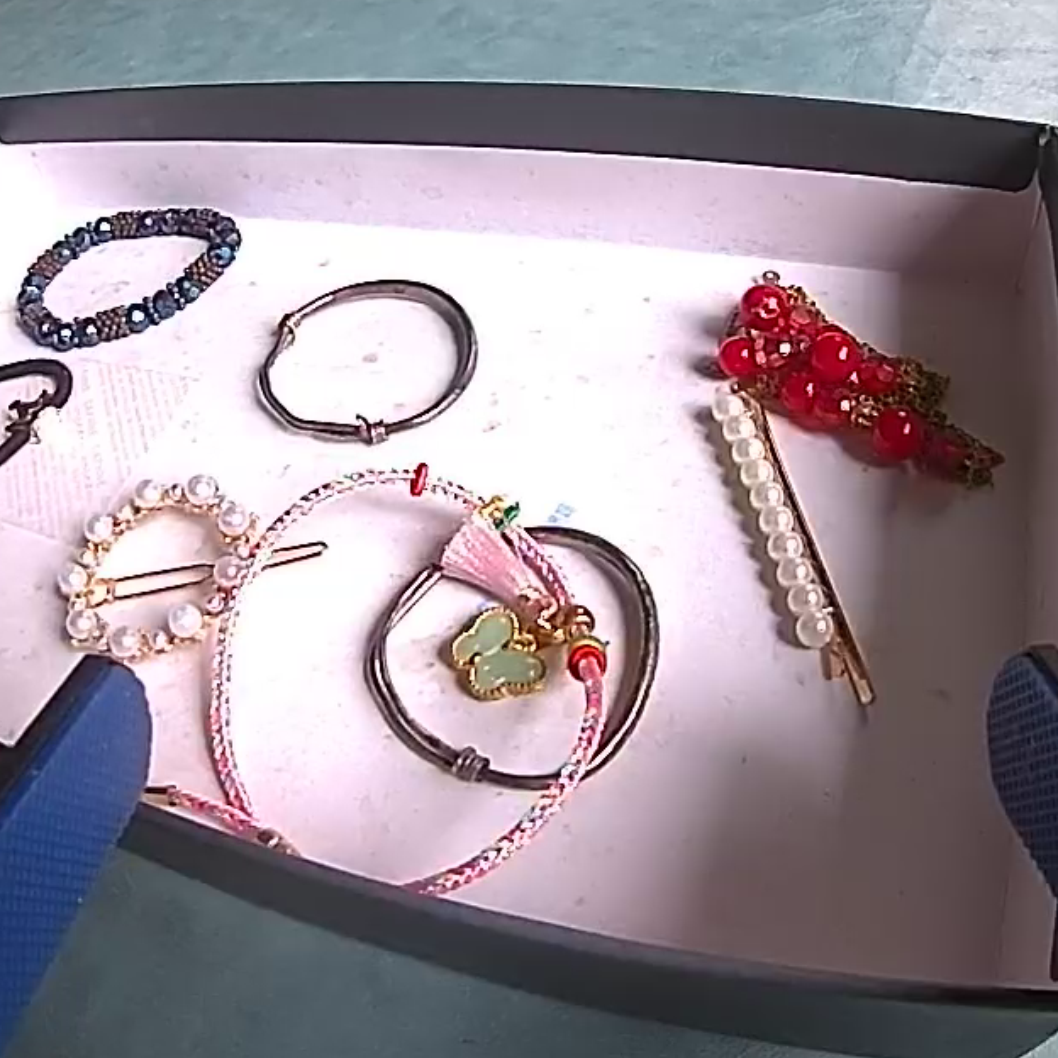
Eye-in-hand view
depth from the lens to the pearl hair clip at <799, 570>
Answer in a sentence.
The z-distance from the camera to the pearl hair clip at <799, 570> is 16.9 centimeters.
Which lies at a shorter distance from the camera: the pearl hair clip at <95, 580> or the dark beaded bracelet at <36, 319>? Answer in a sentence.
Comparing the pearl hair clip at <95, 580> with the dark beaded bracelet at <36, 319>, the nearer to the camera is the pearl hair clip.
